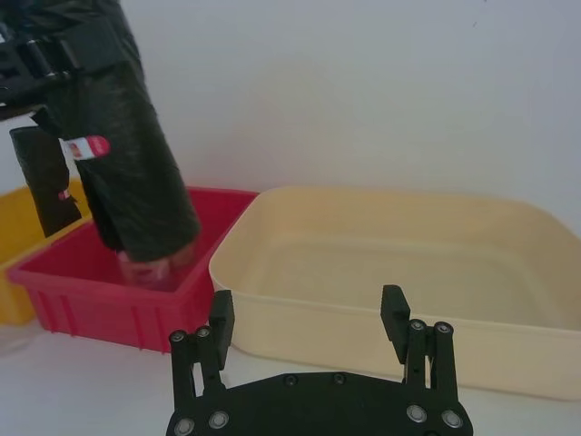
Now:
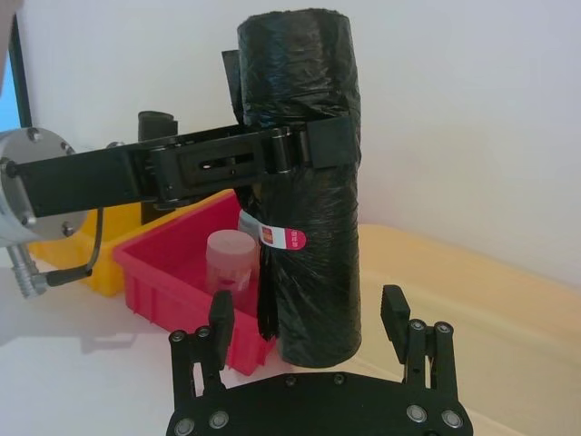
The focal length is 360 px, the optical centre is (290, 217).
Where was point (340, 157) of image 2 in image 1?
moved
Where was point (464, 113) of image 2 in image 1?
[337, 66]
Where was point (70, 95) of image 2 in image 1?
out of view
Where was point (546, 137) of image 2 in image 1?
[410, 71]
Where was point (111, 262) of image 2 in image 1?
[10, 285]
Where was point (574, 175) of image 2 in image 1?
[441, 100]
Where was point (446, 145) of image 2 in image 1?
[329, 99]
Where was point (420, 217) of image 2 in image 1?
[326, 172]
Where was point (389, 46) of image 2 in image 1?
[254, 16]
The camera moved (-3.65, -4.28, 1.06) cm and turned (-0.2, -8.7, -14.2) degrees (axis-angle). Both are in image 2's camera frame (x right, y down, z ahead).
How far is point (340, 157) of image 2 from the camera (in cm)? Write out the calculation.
In image 1: it moved, so can't triangulate
Depth by eye ≈ 13.7 cm
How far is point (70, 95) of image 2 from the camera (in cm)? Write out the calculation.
In image 1: out of view, so can't triangulate
Depth by eye ≈ 76.3 cm
